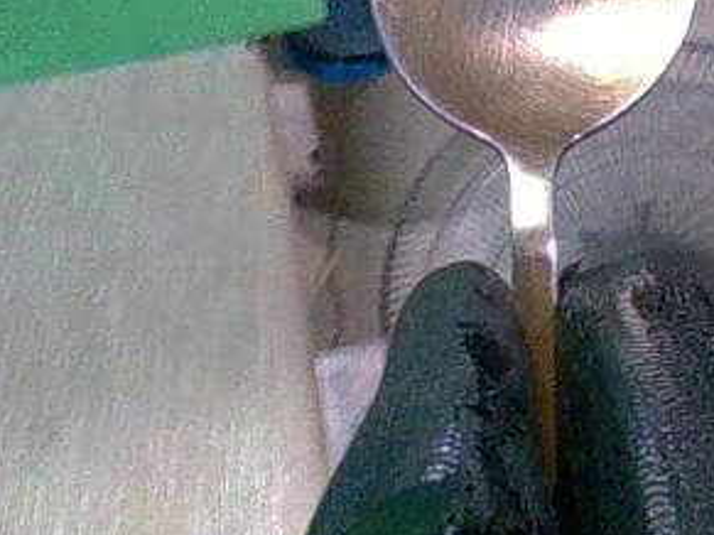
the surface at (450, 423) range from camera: 6.8 cm
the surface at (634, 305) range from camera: 8.0 cm
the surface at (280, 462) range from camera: 25.8 cm
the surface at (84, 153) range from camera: 39.1 cm
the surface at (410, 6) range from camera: 11.9 cm
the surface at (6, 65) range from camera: 43.7 cm
